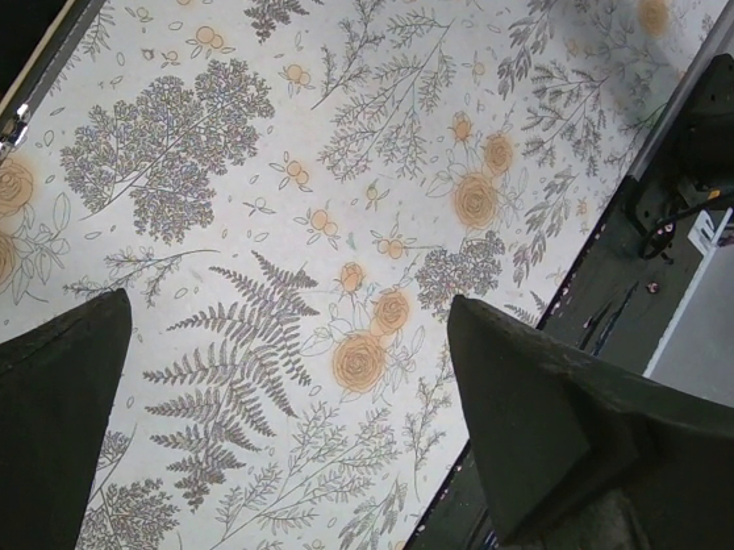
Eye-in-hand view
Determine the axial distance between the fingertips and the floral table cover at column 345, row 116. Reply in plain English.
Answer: The floral table cover: 22.1 cm.
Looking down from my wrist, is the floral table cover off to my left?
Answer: No
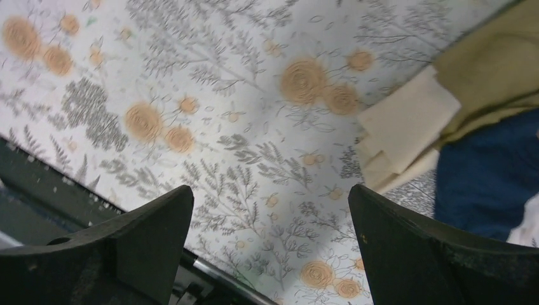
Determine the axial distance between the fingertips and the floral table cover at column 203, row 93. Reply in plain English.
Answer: The floral table cover: 14.3 cm.
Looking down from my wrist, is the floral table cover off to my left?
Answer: Yes
